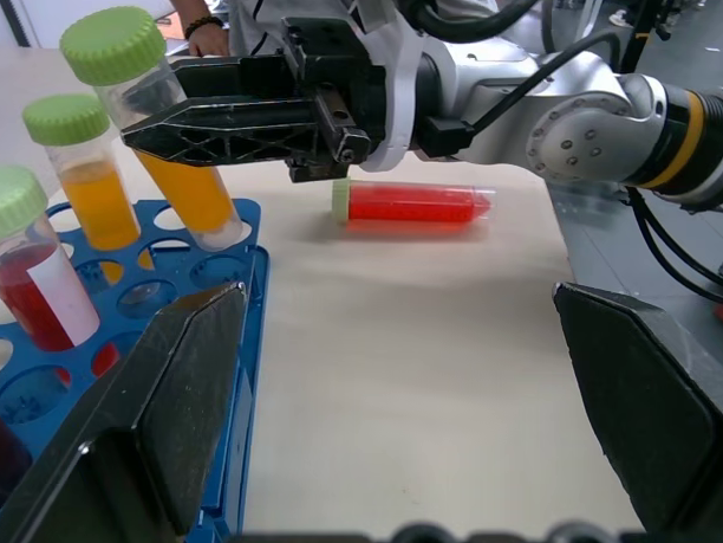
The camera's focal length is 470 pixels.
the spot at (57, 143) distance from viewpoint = 8.0 inches
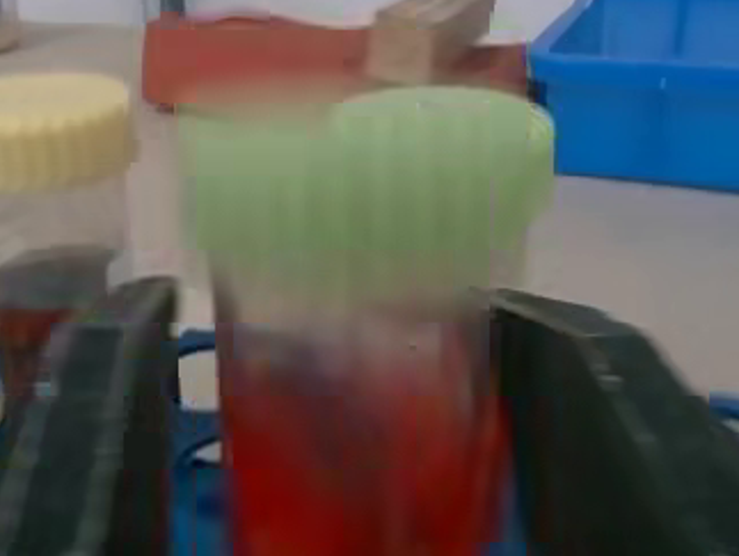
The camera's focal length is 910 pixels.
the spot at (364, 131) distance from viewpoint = 2.9 inches
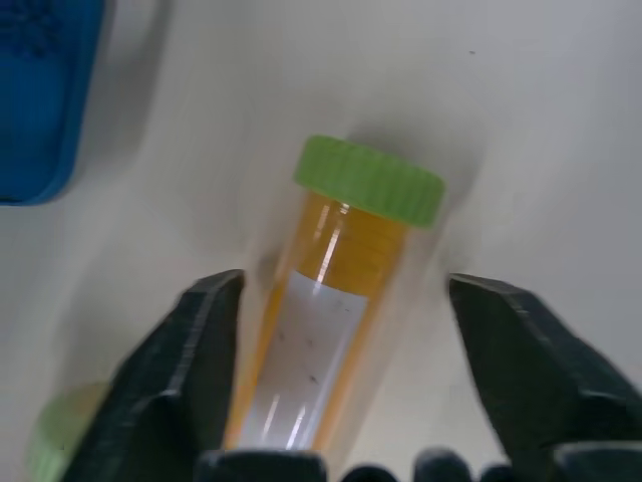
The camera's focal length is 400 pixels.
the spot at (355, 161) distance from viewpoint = 3.4 inches
